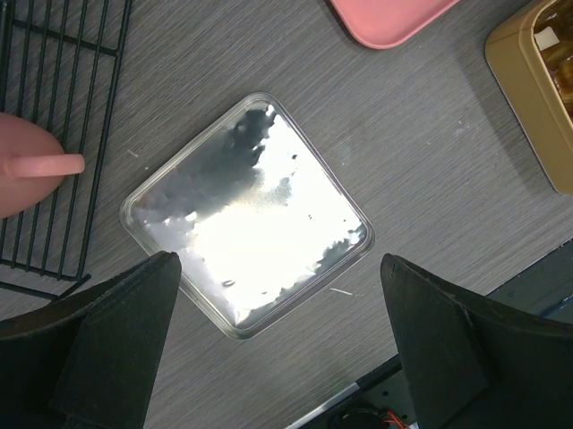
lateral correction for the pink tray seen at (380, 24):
right
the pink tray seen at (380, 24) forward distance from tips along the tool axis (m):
0.239
